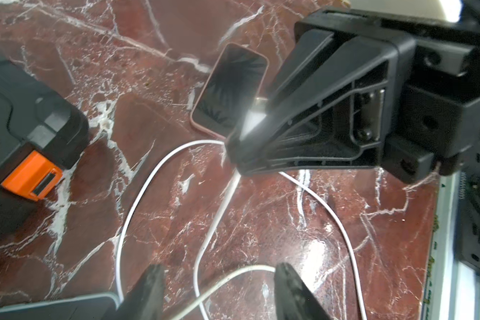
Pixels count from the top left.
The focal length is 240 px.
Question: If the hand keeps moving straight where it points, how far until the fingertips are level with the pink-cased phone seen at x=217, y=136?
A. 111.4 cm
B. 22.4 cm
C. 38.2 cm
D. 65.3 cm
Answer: B

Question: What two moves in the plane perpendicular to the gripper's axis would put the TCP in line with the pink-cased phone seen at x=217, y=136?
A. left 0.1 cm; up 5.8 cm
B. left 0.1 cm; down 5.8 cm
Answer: B

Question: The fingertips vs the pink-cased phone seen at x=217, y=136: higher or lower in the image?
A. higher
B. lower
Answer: B

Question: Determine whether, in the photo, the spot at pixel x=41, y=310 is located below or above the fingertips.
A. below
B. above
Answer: A

